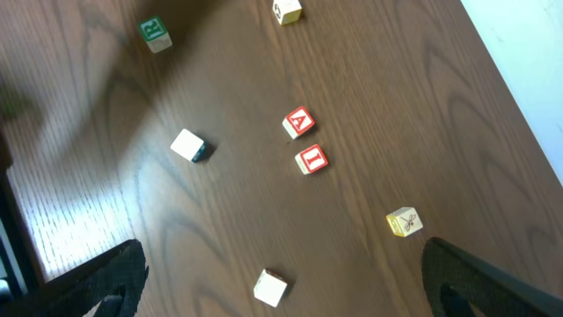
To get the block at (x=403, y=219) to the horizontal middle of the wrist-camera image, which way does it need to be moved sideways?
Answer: left
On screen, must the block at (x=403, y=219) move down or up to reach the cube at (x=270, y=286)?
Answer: down
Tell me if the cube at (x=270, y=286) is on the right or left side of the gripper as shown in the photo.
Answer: left
